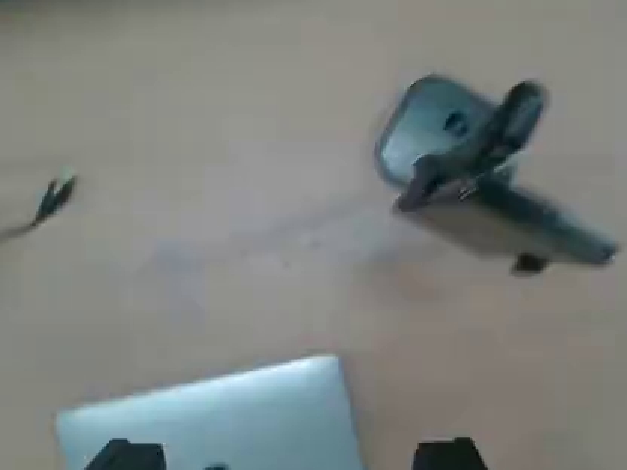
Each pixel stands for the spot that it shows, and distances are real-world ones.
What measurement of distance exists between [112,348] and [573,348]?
492mm

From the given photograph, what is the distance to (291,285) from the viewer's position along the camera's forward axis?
617 mm

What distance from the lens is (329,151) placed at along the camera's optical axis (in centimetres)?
62.4

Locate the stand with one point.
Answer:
[439,143]

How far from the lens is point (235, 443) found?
23.63 inches

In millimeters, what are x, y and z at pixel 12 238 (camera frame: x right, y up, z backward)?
(-317, -5, -622)

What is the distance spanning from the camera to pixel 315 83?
2.060 ft

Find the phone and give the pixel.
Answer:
(549, 228)

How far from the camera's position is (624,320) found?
2.012 ft

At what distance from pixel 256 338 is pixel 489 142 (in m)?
0.363

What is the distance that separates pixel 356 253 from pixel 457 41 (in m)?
0.252

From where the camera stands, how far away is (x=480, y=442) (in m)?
0.608

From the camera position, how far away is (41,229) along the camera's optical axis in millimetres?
622

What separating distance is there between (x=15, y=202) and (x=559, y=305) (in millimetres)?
589

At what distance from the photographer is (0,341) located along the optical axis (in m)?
0.616

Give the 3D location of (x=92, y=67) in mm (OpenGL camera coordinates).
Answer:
(-232, 177, -630)
